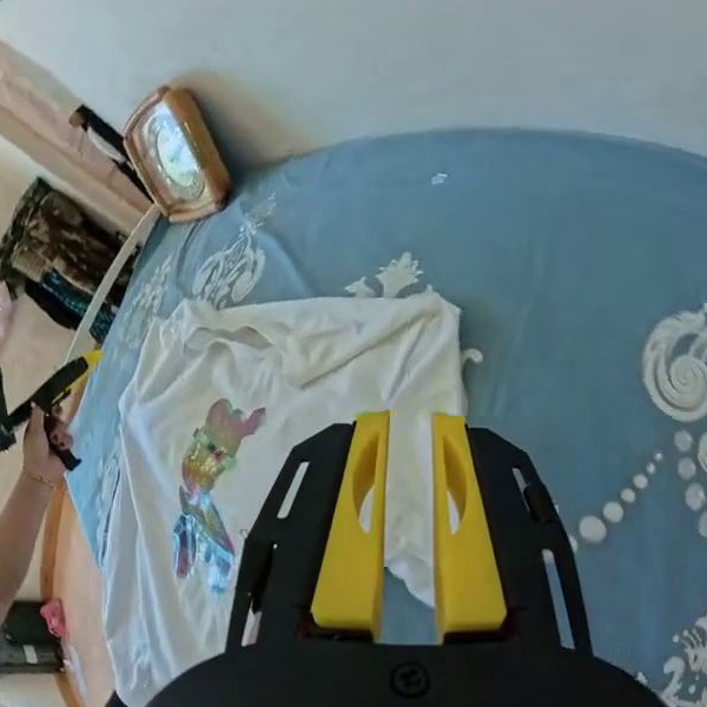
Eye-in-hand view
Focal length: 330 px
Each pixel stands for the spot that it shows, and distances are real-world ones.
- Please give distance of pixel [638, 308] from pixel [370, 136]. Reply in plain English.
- ~598 mm
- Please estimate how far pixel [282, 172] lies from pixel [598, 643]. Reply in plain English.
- Somewhere around 958 mm.
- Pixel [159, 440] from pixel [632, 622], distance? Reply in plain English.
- Somewhere around 679 mm.
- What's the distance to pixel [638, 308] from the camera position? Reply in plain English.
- 242 mm.
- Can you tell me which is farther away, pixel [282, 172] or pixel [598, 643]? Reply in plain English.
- Pixel [282, 172] sits farther back.
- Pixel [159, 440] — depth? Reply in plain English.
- Roughly 523 mm.
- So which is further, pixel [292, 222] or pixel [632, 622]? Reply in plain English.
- Pixel [292, 222] is further away.
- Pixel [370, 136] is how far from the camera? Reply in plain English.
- 623 mm, roughly.
